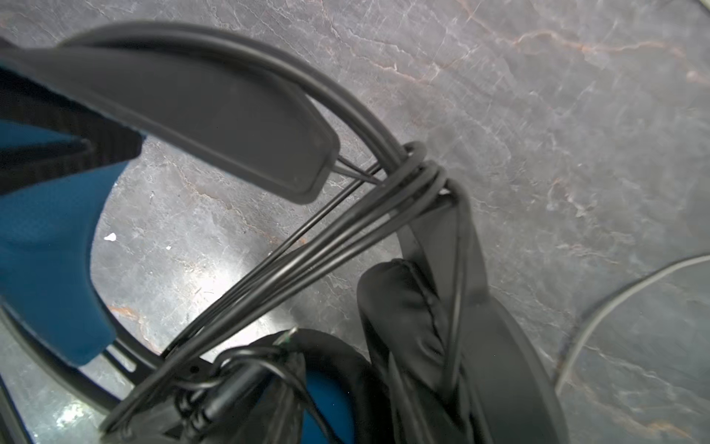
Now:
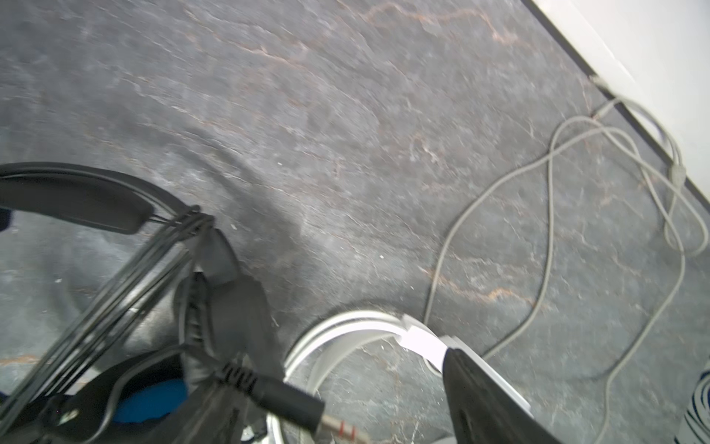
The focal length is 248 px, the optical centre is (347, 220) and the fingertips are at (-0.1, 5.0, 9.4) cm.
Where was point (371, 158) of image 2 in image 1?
[494, 195]
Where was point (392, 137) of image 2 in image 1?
[526, 176]
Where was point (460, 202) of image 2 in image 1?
[613, 277]
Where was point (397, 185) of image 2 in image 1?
[524, 235]
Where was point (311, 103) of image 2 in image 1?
[434, 124]
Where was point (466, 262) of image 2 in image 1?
[614, 364]
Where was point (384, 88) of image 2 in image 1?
[524, 120]
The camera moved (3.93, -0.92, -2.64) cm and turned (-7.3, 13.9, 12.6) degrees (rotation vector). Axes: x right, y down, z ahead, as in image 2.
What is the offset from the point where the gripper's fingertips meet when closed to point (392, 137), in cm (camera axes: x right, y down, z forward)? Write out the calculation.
In image 1: (526, 176)
Lens distortion: small
Corrected for the turn = (526, 176) rotated by (7.3, -13.9, -12.6) degrees = (437, 121)
Parallax in x = 437 - 392 = 45 px
Pixels from centre = 437 - 347 = 90 px
Depth = (focal length · move right - pixels from centre · move ahead) / parallax = (248 · 3.93 - 90 · (-2.64)) / 45 = (974.64 - (-237.6)) / 45 = 1212.24 / 45 = 26.9 cm
Right of the camera ≈ 5.0 cm
Down from the camera ≈ -8.4 cm
From the fingertips = (right, down, depth) - fingertips = (5.0, -8.4, 26.9) - (-0.1, 5.0, 9.4) = (5.1, -13.4, 17.5) cm
Is that point where the fingertips would close? no
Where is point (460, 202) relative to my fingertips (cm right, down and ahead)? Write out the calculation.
In image 1: (613, 277)
Lens distortion: small
Corrected for the turn = (613, 277) rotated by (7.3, -13.9, -12.6) degrees = (509, 195)
Parallax in x = 509 - 460 = 49 px
Pixels from centre = 509 - 347 = 162 px
Depth = (focal length · move right - pixels from centre · move ahead) / parallax = (248 · 3.93 - 162 · (-2.64)) / 49 = (974.64 - (-427.68)) / 49 = 1402.32 / 49 = 28.6 cm
Right of the camera = (x - centre x) · depth / focal length = (460 - 347) · 28.6 / 248 = 13.0 cm
Down from the camera = (y - centre y) · depth / focal length = (202 - 220) · 28.6 / 248 = -2.1 cm
From the fingertips = (right, down, depth) - fingertips = (13.0, -2.1, 28.6) - (-0.1, 5.0, 9.4) = (13.1, -7.1, 19.2) cm
Is that point where the fingertips would close? no
